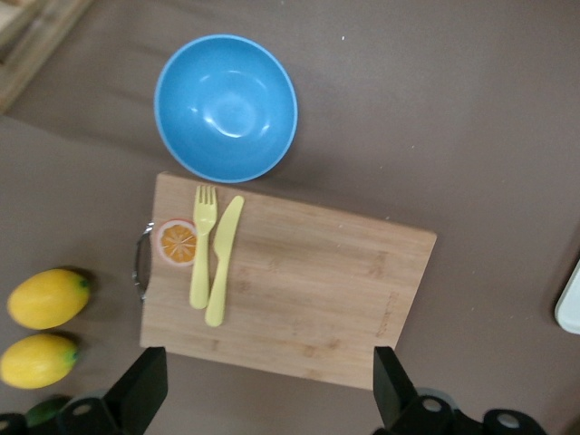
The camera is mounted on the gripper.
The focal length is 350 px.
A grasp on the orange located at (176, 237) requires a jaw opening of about 47 mm.
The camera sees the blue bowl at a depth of 365 mm.
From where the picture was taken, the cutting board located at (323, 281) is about 430 mm away.
